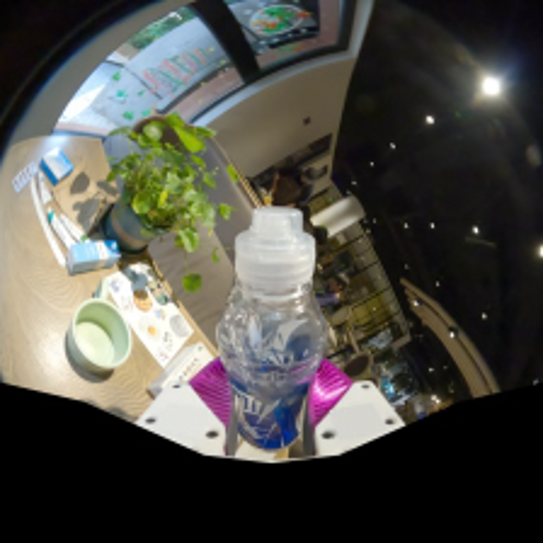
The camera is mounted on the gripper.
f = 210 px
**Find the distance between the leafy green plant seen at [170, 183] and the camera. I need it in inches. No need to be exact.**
12 inches

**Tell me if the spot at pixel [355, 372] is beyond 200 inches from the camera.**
no

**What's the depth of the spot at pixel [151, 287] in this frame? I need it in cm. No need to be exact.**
42 centimeters

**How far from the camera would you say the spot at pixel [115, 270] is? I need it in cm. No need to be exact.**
34 centimeters

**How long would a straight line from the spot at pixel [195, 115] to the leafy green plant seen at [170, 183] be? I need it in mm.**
1739 millimeters

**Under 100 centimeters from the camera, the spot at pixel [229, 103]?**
no

